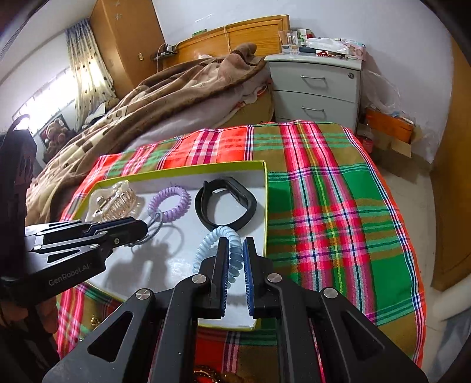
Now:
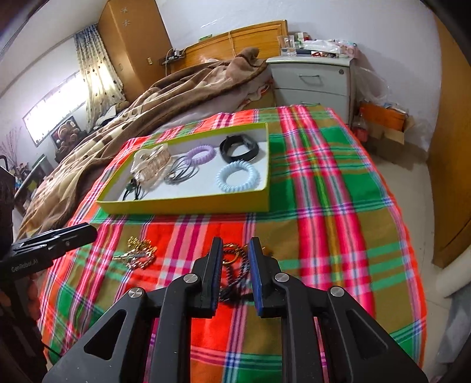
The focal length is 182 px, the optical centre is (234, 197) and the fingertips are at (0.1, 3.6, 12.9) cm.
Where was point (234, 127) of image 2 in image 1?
[217, 164]
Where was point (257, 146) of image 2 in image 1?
[254, 201]
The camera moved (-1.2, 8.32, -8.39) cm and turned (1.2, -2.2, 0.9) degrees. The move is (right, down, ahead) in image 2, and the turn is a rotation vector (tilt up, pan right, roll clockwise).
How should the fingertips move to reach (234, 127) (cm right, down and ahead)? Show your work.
In image 1: (217, 164)
Lens distortion: too large to triangulate
Estimated depth ≈ 27.9 cm
Right of the camera ≈ 0.1 cm
Down from the camera ≈ -11.3 cm
Offset = (right, down, depth) - fingertips = (0.1, -11.3, 27.9) - (0.1, 3.6, 12.9) = (0.0, -14.9, 15.0) cm
Would the fingertips close on that exact spot? no
